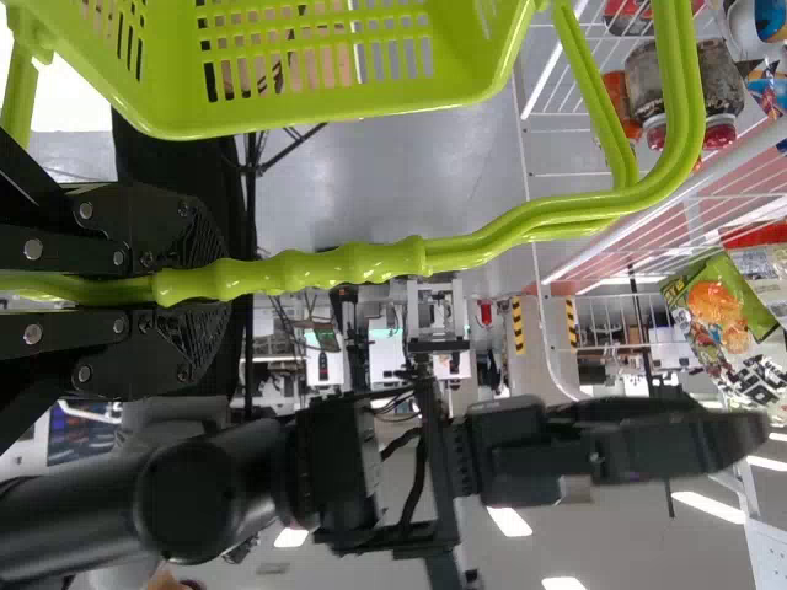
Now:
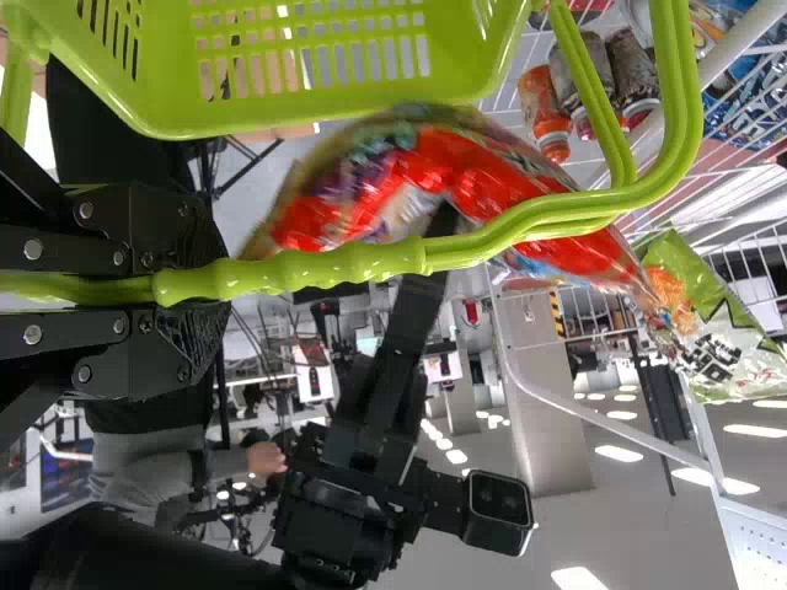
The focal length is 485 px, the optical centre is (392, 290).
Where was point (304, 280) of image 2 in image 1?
moved
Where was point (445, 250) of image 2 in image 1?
moved
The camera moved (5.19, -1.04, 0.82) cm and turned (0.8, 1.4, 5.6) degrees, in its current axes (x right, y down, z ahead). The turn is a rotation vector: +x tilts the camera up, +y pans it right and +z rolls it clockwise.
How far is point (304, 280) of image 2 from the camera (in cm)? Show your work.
Match in image 1: it moved, so can't triangulate
Estimated depth ≈ 14.1 cm
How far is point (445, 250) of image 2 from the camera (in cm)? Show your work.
Match in image 1: it moved, so can't triangulate
Estimated depth ≈ 14.5 cm
